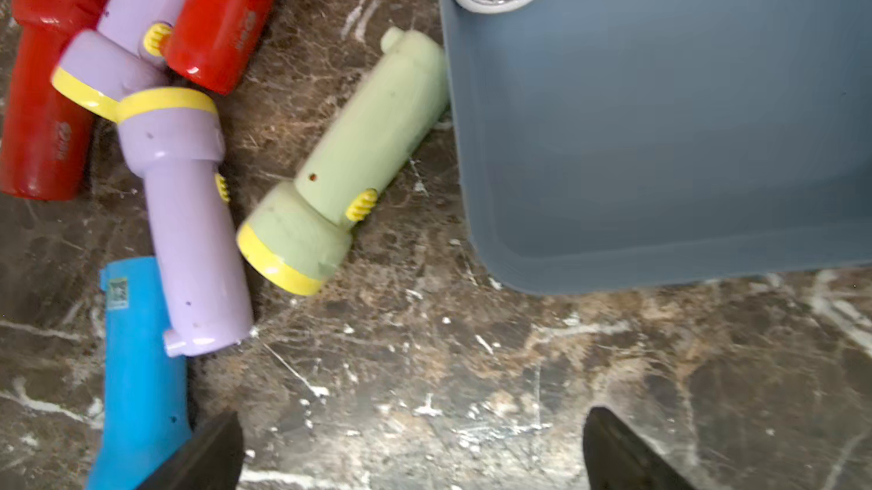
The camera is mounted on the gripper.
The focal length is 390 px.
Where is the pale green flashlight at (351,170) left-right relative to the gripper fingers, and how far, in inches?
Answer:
1.1 inches left
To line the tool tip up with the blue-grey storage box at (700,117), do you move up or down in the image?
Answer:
Up
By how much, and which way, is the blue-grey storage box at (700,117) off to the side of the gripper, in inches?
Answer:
5.0 inches right
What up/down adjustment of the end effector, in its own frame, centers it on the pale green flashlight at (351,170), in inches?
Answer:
1.0 inches up
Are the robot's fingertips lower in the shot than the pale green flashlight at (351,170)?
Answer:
Yes
